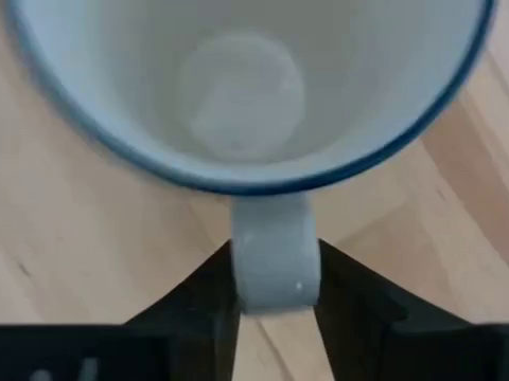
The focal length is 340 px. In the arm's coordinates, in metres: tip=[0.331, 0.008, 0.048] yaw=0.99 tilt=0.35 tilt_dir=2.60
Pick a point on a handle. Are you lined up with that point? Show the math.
Handle: at (275, 245)
Where the gripper would land: (278, 250)
Error right in the picture ≈ -0.003 m
Error up in the picture ≈ 0.005 m
Picture right, in the arm's axes = (cos(yaw), sin(yaw)) = (cos(0.99), sin(0.99)) = (0.549, 0.836)
Picture up, in the arm's axes = (-sin(yaw), cos(yaw)) = (-0.836, 0.549)
Move = error right × picture right + error up × picture up = -0.003 × (0.549, 0.836) + 0.005 × (-0.836, 0.549) = (-0.006, 0.000) m
Target = tip + move = (0.331, 0.008) + (-0.006, 0.000) = (0.325, 0.008) m
Distance to move = √((-0.006)² + 0.000²) = 0.006 m
Lined up (within 0.02 m)? 0.006 < 0.02, so yes
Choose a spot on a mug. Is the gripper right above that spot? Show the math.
Mug: at (253, 96)
Where the gripper would land: (278, 250)
Error right in the picture ≈ -0.008 m
Error up in the picture ≈ 0.063 m
Picture right, in the arm's axes = (cos(yaw), sin(yaw)) = (cos(0.99), sin(0.99)) = (0.549, 0.836)
Picture up, in the arm's axes = (-sin(yaw), cos(yaw)) = (-0.836, 0.549)
Move = error right × picture right + error up × picture up = -0.008 × (0.549, 0.836) + 0.063 × (-0.836, 0.549) = (-0.057, 0.028) m
Target = tip + move = (0.331, 0.008) + (-0.057, 0.028) = (0.274, 0.036) m
Distance to move = √((-0.057)² + 0.028²) = 0.064 m
Lined up (within 0.02 m)? 0.064 ≥ 0.02, so no
